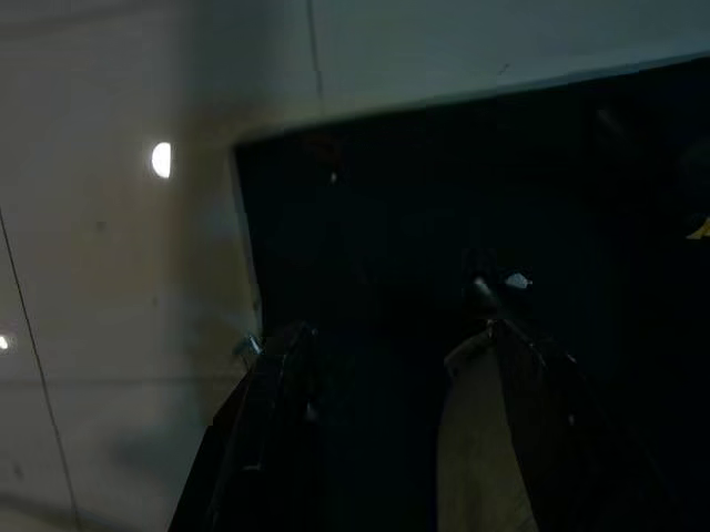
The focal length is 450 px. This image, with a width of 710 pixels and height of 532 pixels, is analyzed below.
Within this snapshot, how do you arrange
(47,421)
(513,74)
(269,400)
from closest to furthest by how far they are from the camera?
(269,400) < (513,74) < (47,421)

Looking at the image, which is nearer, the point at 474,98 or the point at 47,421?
the point at 474,98

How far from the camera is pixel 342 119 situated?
1.865 feet

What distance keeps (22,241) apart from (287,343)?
30.85 inches

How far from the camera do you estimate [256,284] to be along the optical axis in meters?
0.620

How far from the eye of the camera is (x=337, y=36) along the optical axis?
0.564 metres

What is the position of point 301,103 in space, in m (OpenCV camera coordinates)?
(-0.079, -0.212, 0.580)

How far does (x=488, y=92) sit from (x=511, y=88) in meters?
0.026

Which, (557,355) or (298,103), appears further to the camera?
(298,103)

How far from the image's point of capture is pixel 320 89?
57.5 centimetres

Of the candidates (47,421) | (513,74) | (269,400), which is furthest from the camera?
(47,421)

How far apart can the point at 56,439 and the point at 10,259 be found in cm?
32.4

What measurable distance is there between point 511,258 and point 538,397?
464mm

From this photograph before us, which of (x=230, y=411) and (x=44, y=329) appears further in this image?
(x=44, y=329)

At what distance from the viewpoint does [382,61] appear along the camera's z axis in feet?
1.832

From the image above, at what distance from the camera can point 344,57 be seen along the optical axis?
0.566 metres

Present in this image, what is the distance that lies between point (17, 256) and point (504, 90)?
74.7cm

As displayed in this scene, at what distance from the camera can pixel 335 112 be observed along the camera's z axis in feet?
1.873

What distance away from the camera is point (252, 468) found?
0.225ft

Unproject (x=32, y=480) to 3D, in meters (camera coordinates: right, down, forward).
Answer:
(-0.603, 0.387, 0.824)

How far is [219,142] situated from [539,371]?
0.593m

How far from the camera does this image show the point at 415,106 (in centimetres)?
55.1

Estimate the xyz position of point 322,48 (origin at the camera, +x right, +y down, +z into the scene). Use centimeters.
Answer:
(-5.1, -27.9, 56.9)
